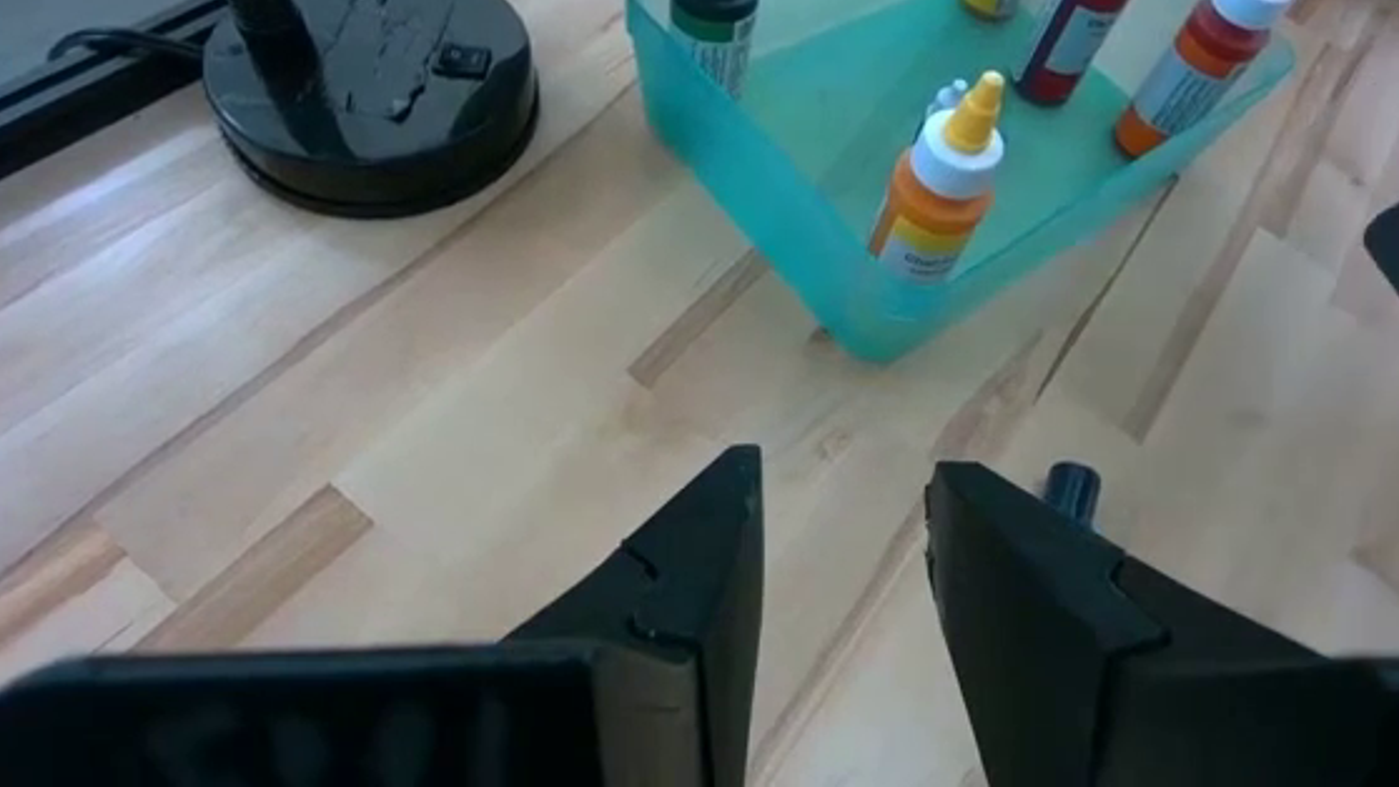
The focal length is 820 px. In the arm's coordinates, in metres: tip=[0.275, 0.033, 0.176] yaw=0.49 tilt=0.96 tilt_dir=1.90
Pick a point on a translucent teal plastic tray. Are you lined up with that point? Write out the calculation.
Translucent teal plastic tray: pixel (871, 38)
Going straight down, the gripper lands at: (695, 712)
Gap right in the picture ≈ 0.071 m
Gap up in the picture ≈ 0.320 m
Picture right, in the arm's axes = (cos(yaw), sin(yaw)) = (cos(0.49), sin(0.49)) = (0.882, 0.471)
Picture up, in the arm's axes = (-sin(yaw), cos(yaw)) = (-0.471, 0.882)
Move = gap right * picture right + gap up * picture up = 0.071 * (0.882, 0.471) + 0.320 * (-0.471, 0.882) = (-0.088, 0.316) m
New position = tip + move = (0.275, 0.033) + (-0.088, 0.316) = (0.187, 0.349) m
Distance to move = sqrt((-0.088)^2 + 0.316^2) = 0.328 m
Lined up (within 0.02 m)? 0.328 >= 0.02, so no
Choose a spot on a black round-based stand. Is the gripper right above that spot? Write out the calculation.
Black round-based stand: pixel (377, 119)
Going straight down, the gripper lands at: (695, 712)
Gap right in the picture ≈ -0.138 m
Gap up in the picture ≈ 0.202 m
Picture right, in the arm's axes = (cos(yaw), sin(yaw)) = (cos(0.49), sin(0.49)) = (0.882, 0.471)
Picture up, in the arm's axes = (-sin(yaw), cos(yaw)) = (-0.471, 0.882)
Move = gap right * picture right + gap up * picture up = -0.138 * (0.882, 0.471) + 0.202 * (-0.471, 0.882) = (-0.217, 0.113) m
New position = tip + move = (0.275, 0.033) + (-0.217, 0.113) = (0.058, 0.146) m
Distance to move = sqrt((-0.217)^2 + 0.113^2) = 0.245 m
Lined up (within 0.02 m)? 0.245 >= 0.02, so no
